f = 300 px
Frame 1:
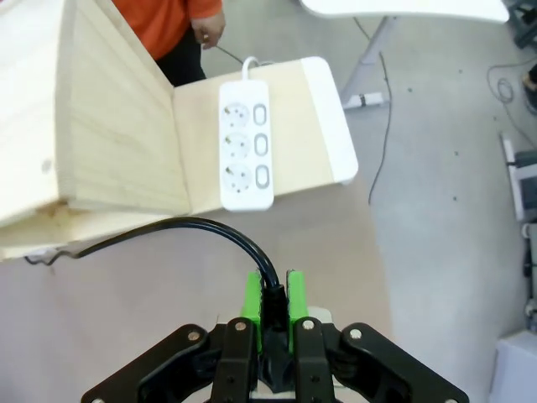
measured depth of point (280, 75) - 43 cm.
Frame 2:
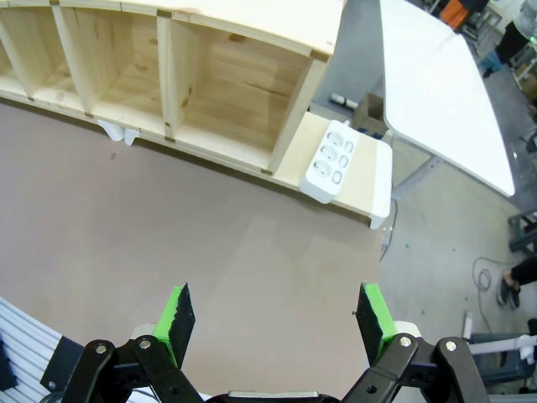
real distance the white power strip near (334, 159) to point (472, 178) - 230 cm.
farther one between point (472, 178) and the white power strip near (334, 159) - Point (472, 178).
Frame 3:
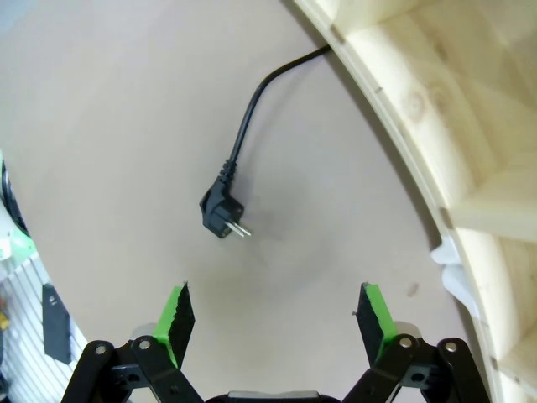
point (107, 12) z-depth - 29 cm.
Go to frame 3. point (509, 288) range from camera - 23 cm.
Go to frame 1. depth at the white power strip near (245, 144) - 39 cm.
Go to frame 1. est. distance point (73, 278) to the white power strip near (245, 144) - 40 cm.
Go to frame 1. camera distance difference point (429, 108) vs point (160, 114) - 107 cm.
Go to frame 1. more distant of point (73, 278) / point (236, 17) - Point (236, 17).
